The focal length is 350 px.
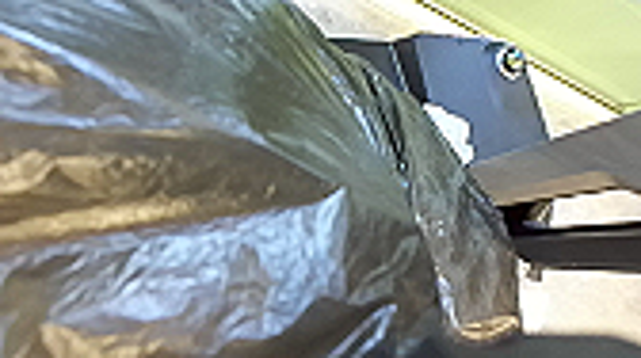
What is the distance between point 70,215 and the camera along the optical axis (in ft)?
0.322

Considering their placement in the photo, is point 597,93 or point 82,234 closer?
point 82,234

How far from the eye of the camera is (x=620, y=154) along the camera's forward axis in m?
0.184

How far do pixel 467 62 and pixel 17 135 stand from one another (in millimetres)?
614

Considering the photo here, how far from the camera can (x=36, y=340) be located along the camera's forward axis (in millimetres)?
84

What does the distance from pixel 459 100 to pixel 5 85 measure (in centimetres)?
56.7

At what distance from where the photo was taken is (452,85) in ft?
1.830

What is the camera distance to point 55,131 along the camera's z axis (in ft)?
0.343

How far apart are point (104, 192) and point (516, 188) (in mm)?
246

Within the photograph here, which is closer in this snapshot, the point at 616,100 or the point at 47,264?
the point at 47,264

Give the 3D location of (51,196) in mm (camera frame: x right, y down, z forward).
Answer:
(-77, 5, 99)

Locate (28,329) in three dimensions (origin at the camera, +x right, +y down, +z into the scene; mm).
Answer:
(-71, 37, 84)

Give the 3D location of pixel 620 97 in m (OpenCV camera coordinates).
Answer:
(0.912, -0.251, 1.052)

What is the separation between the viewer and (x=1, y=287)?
0.247 ft

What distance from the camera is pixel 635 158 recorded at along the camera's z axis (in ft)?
0.569

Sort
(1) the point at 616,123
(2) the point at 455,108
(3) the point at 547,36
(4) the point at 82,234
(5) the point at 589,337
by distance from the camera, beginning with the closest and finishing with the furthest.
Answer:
1. (5) the point at 589,337
2. (4) the point at 82,234
3. (1) the point at 616,123
4. (2) the point at 455,108
5. (3) the point at 547,36

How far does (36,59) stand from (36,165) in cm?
3.4

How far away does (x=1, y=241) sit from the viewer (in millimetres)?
87

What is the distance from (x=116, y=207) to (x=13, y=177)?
1.06 inches

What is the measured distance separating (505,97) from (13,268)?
26.22 inches

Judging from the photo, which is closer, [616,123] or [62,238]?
[62,238]

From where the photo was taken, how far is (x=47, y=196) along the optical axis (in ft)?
0.324

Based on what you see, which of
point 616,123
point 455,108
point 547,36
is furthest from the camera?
point 547,36
